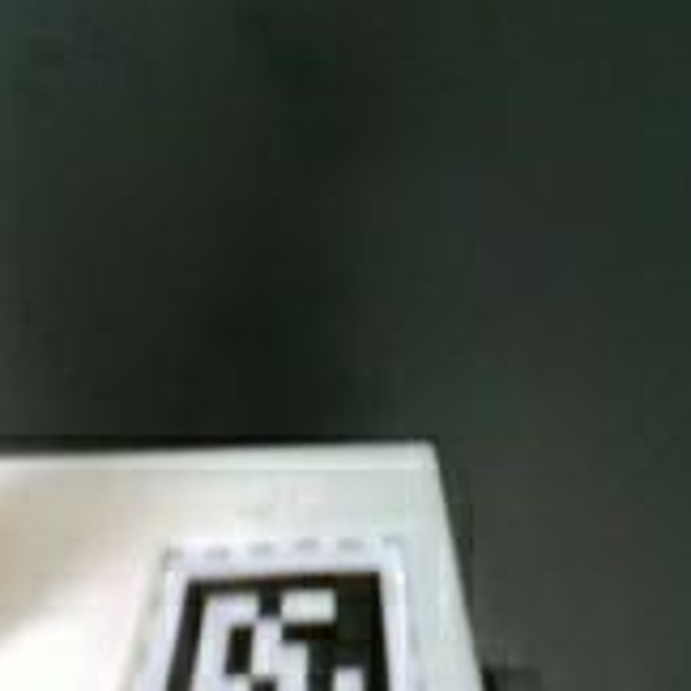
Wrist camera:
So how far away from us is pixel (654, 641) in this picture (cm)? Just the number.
14
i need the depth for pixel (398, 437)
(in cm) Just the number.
14
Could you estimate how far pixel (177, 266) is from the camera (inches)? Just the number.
5
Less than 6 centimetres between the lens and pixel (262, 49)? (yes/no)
no
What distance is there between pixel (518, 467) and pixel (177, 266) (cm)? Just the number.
7
